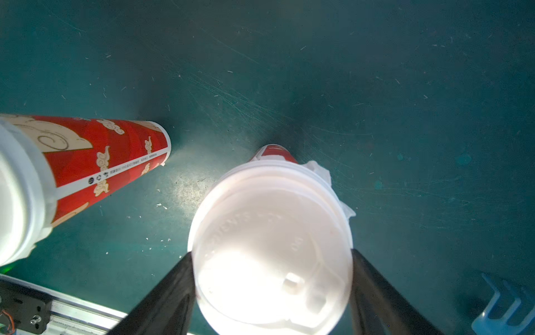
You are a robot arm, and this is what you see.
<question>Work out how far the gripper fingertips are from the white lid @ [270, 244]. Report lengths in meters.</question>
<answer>0.021m.</answer>
